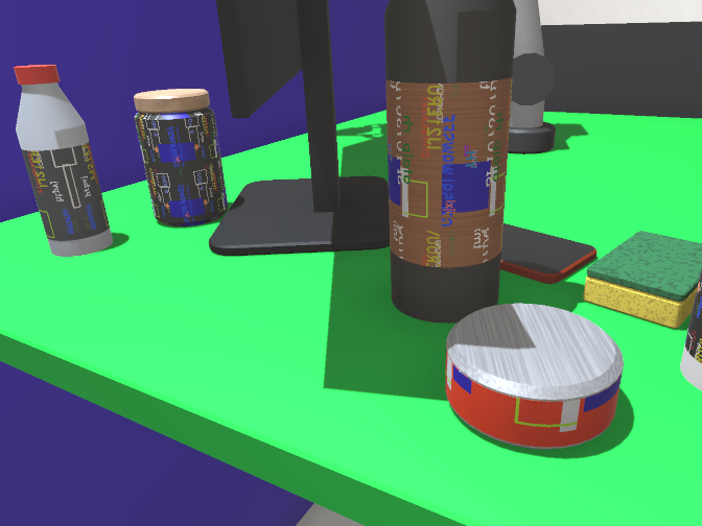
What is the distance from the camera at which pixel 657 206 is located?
550 millimetres

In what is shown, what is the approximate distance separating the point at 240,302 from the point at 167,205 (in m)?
0.196

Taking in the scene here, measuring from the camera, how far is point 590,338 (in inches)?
10.47

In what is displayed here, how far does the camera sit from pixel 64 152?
47.0cm

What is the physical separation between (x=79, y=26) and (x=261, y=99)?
497 mm

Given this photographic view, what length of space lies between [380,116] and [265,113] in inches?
12.04

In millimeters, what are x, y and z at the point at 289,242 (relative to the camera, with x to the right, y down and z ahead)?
(-52, -18, 478)

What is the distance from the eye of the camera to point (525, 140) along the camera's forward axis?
30.61 inches

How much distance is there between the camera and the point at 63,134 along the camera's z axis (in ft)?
1.527

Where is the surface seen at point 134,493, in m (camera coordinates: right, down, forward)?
(-0.325, 0.346, 0.849)

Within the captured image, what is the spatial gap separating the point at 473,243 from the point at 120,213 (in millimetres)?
428

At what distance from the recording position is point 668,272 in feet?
1.146

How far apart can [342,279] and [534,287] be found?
14.5cm

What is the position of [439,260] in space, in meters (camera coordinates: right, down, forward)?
(0.055, -0.002, 0.340)

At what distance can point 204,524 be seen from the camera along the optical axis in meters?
0.998

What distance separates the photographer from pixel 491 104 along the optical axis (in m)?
0.307

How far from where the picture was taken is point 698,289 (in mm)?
276
